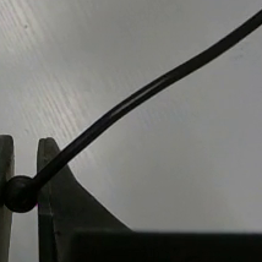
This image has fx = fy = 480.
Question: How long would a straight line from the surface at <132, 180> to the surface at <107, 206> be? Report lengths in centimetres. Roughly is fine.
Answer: 2 cm

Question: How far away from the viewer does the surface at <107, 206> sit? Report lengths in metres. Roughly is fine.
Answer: 0.27 m

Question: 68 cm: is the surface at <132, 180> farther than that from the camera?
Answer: Nope

